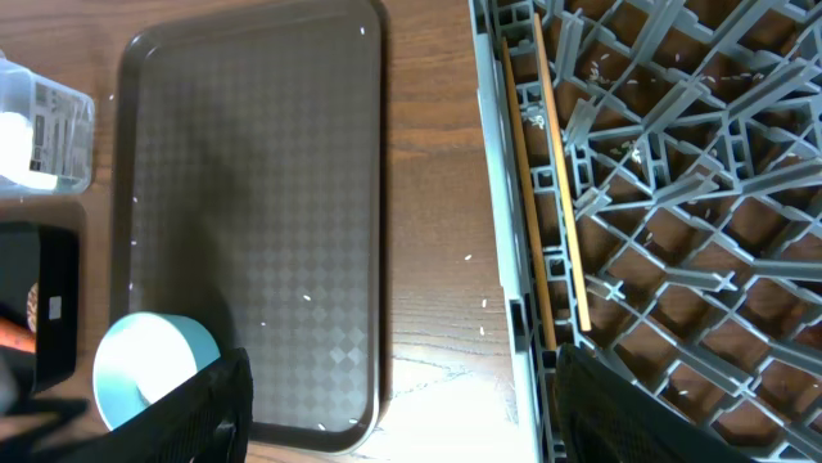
- Quick check: fingertips to the light-blue cup located at (158,347), along the approach axis, how far, in centimeters? No need to be exact. Leave out the unit.
= 25
- Tell me the sideways offset of the light-blue cup located at (158,347) relative to the end effector. Answer in centimeters. No need to be exact.
= 25 to the left
